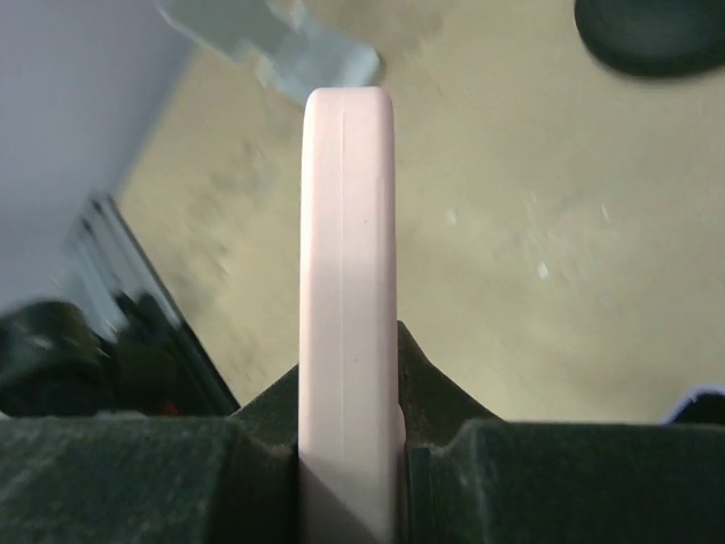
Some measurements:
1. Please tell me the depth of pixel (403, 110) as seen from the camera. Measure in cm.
36.8 centimeters
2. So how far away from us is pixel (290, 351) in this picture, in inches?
15.4 inches
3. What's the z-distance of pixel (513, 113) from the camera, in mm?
314 millimeters
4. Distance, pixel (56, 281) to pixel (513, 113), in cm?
62.2 centimeters
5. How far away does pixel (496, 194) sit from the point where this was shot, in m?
0.310 meters
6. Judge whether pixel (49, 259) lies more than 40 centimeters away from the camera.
yes
